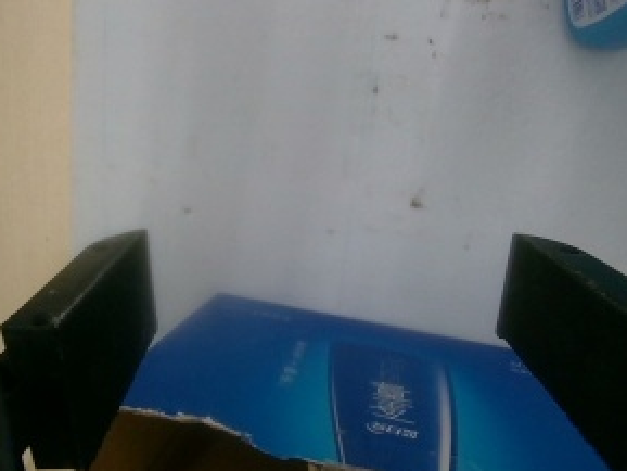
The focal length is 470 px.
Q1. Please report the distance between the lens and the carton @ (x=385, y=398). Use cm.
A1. 22.5 cm.

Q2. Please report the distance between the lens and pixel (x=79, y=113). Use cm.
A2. 32.6 cm.

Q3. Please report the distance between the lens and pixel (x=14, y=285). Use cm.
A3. 37.8 cm.

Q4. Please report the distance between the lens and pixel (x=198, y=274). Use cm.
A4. 33.6 cm.

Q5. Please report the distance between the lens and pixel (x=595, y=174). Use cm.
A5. 29.3 cm.

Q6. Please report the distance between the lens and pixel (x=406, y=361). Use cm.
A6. 27.0 cm.

